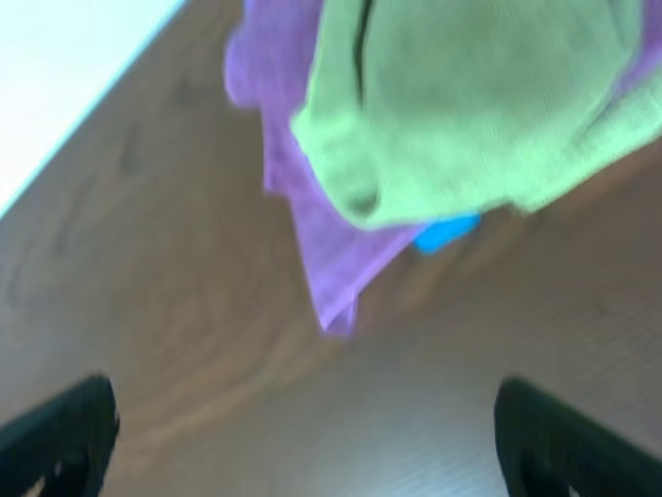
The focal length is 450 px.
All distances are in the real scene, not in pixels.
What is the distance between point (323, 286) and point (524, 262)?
125mm

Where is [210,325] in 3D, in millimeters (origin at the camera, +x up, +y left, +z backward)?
(-65, 102, -372)

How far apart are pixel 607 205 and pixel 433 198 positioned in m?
0.10

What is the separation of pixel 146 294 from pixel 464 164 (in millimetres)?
311

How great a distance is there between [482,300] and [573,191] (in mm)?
81

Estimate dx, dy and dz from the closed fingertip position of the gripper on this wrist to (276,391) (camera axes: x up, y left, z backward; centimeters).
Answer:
(-7.5, 3.5, -24.7)

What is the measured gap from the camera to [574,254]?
262 mm

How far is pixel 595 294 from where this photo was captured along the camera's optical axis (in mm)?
257

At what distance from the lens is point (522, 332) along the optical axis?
0.891ft

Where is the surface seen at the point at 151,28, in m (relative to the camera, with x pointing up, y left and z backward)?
(0.216, 0.176, -0.424)

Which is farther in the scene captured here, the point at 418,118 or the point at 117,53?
the point at 117,53

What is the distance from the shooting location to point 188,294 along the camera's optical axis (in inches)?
15.16

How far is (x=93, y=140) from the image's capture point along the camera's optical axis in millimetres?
456

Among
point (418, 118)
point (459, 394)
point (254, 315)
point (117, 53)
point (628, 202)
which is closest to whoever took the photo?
point (418, 118)

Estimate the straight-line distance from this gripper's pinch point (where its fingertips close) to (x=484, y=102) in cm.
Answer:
17.4

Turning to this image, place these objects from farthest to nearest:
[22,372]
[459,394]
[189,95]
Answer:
[22,372] > [189,95] > [459,394]

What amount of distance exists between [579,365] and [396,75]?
0.614 ft

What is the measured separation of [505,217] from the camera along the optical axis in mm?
279

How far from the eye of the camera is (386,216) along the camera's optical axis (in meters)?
0.23

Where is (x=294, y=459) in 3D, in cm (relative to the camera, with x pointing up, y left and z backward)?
(-15.7, 2.8, -33.2)

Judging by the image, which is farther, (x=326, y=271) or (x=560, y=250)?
(x=326, y=271)

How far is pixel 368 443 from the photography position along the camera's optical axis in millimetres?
308

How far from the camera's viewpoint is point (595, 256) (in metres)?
0.26

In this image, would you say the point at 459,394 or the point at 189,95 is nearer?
the point at 459,394

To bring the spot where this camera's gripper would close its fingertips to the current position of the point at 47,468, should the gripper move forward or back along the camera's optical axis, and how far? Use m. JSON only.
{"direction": "back", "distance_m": 0.026}

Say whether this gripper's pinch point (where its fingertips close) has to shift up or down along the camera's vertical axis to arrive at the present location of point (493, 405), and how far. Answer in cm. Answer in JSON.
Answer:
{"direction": "down", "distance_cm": 6.0}

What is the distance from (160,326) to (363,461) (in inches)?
8.34
